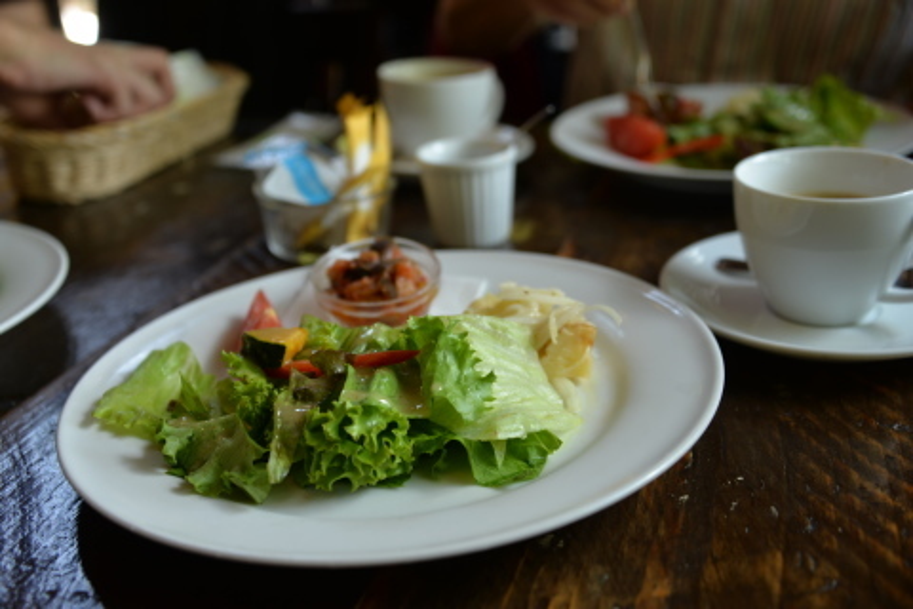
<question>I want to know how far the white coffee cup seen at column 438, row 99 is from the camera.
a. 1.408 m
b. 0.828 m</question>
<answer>b</answer>
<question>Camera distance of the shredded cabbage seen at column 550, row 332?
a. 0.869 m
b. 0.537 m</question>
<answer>b</answer>
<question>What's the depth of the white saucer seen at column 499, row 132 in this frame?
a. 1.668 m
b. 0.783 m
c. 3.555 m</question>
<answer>b</answer>
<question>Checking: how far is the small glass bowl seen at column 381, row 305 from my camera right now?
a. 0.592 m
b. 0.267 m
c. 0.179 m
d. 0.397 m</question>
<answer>a</answer>
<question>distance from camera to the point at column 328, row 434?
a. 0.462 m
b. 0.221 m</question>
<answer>a</answer>
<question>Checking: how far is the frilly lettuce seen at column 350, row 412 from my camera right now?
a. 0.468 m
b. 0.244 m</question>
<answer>a</answer>
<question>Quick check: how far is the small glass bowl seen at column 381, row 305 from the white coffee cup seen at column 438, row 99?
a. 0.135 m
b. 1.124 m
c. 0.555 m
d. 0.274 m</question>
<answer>d</answer>
